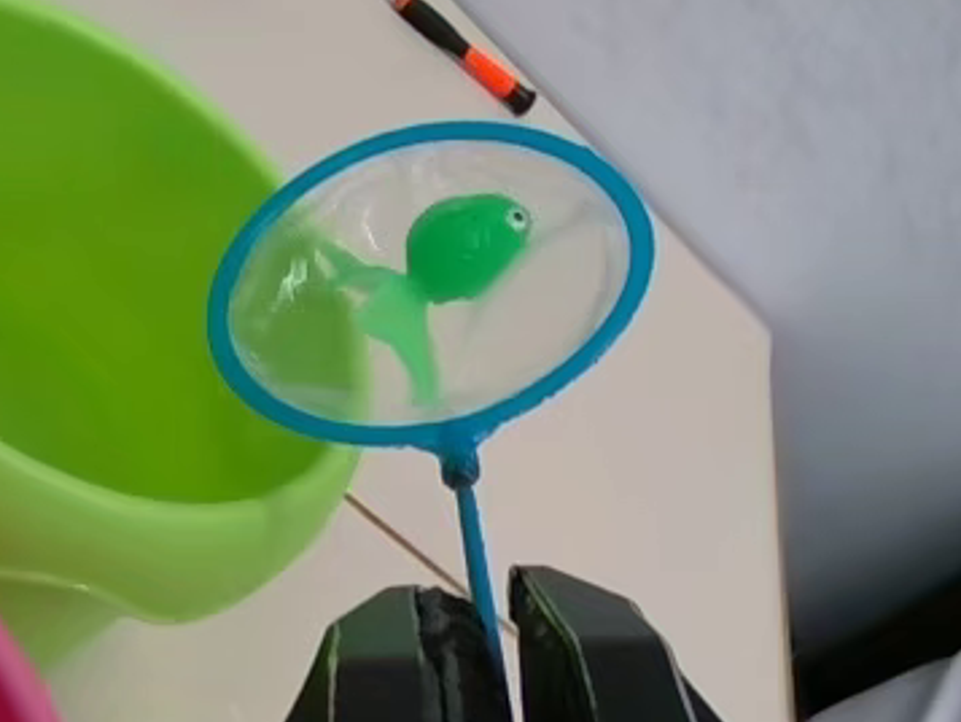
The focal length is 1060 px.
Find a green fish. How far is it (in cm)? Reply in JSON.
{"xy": [464, 238], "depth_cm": 18.6}
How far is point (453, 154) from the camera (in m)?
0.197
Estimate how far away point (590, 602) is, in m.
0.081
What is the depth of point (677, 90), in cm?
67.2
